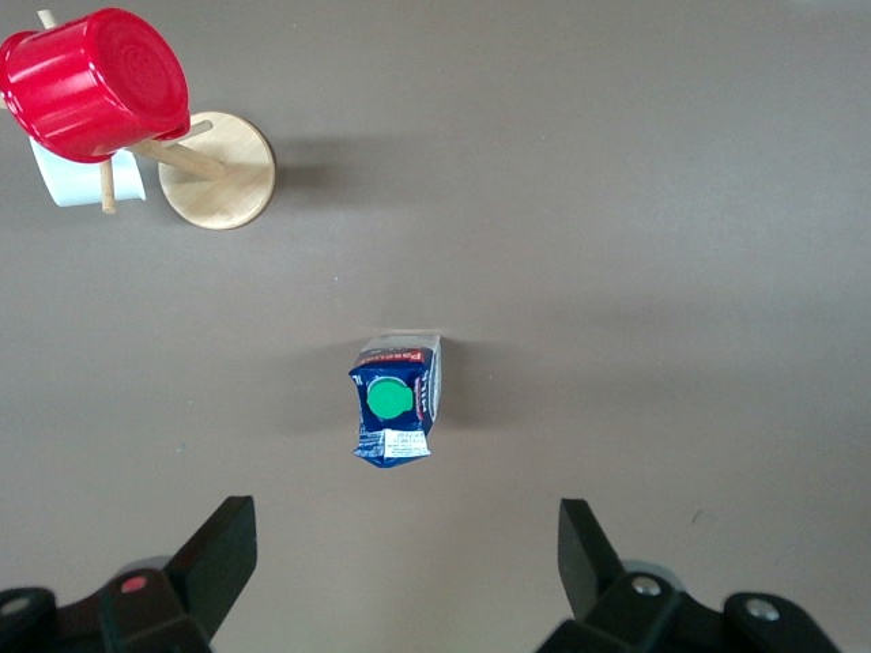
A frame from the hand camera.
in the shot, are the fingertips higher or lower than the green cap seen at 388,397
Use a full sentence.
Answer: In the shot, the fingertips appear lower than the green cap seen at 388,397.
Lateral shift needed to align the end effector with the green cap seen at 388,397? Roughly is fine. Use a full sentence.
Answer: In the left-right direction, the green cap seen at 388,397 is displaced from the claw by 3 cm left.
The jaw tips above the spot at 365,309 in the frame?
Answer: No.
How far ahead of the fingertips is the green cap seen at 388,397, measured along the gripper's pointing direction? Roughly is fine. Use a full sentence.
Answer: For the fingertips to be even with the green cap seen at 388,397, the arm must advance 25 cm.
